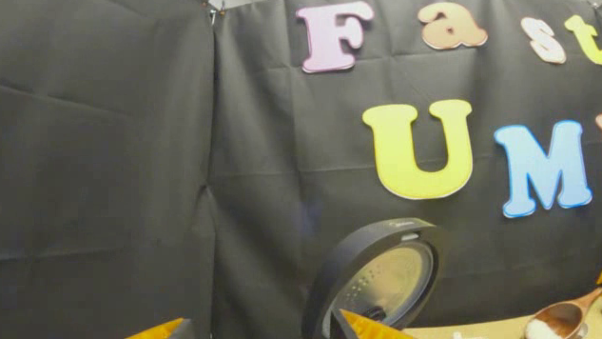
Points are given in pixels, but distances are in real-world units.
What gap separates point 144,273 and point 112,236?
0.15m

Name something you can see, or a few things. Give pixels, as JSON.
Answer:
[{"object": "wooden spoon", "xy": [553, 324]}]

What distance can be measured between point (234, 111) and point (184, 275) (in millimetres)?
663

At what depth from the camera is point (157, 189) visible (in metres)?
0.81

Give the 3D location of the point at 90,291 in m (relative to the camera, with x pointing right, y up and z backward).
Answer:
(-0.486, -0.338, -0.538)

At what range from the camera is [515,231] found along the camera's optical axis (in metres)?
0.78

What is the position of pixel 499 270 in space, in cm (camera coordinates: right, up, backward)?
(65.1, -36.2, -77.2)

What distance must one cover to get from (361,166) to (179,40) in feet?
2.71

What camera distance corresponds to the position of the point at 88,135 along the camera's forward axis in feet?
1.99

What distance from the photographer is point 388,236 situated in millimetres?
355

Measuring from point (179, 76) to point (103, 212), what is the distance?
0.59 metres

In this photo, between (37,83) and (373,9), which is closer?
(37,83)

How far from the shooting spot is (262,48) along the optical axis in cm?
110.7

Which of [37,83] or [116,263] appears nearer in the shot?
[37,83]

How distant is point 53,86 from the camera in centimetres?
50.8

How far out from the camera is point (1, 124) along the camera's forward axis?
38.0 cm

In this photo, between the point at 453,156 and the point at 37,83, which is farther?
the point at 453,156

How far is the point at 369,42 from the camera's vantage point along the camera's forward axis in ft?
3.34
